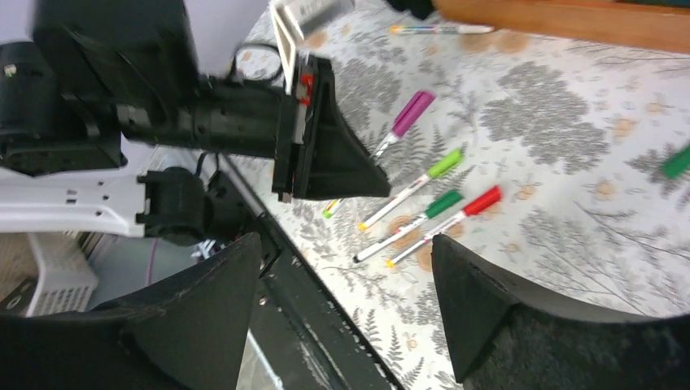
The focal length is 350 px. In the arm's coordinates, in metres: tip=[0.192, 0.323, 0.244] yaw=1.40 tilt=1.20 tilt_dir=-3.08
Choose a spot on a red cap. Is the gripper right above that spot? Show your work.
Red cap: at (483, 201)
Going straight down, the gripper lands at: (475, 269)
Gap right in the image: about 0.015 m
Gap up in the image: about 0.066 m
Image right, in the arm's axes = (cos(yaw), sin(yaw)) = (cos(1.40), sin(1.40)) = (0.170, 0.985)
Image up, in the arm's axes = (-sin(yaw), cos(yaw)) = (-0.985, 0.170)
Move = gap right * image right + gap up * image up = 0.015 * (0.170, 0.985) + 0.066 * (-0.985, 0.170) = (-0.062, 0.026) m
Target = tip + move = (0.192, 0.323) + (-0.062, 0.026) = (0.130, 0.349) m
Length of the move = sqrt((-0.062)^2 + 0.026^2) = 0.067 m
Lined up (within 0.02 m)? 0.067 >= 0.02, so no
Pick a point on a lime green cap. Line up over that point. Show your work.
Lime green cap: at (445, 164)
Going straight down, the gripper lands at: (475, 269)
Gap right in the image: about -0.020 m
Gap up in the image: about 0.110 m
Image right, in the arm's axes = (cos(yaw), sin(yaw)) = (cos(1.40), sin(1.40)) = (0.170, 0.985)
Image up, in the arm's axes = (-sin(yaw), cos(yaw)) = (-0.985, 0.170)
Move = gap right * image right + gap up * image up = -0.020 * (0.170, 0.985) + 0.110 * (-0.985, 0.170) = (-0.112, -0.001) m
Target = tip + move = (0.192, 0.323) + (-0.112, -0.001) = (0.080, 0.322) m
Length of the move = sqrt((-0.112)^2 + (-0.001)^2) = 0.112 m
Lined up before the move (within 0.02 m)? 0.112 >= 0.02, so no
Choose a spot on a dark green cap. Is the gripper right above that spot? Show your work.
Dark green cap: at (443, 203)
Going straight down, the gripper lands at: (475, 269)
Gap right in the image: about -0.025 m
Gap up in the image: about 0.069 m
Image right, in the arm's axes = (cos(yaw), sin(yaw)) = (cos(1.40), sin(1.40)) = (0.170, 0.985)
Image up, in the arm's axes = (-sin(yaw), cos(yaw)) = (-0.985, 0.170)
Move = gap right * image right + gap up * image up = -0.025 * (0.170, 0.985) + 0.069 * (-0.985, 0.170) = (-0.072, -0.013) m
Target = tip + move = (0.192, 0.323) + (-0.072, -0.013) = (0.120, 0.310) m
Length of the move = sqrt((-0.072)^2 + (-0.013)^2) = 0.073 m
Lined up (within 0.02 m)? 0.073 >= 0.02, so no
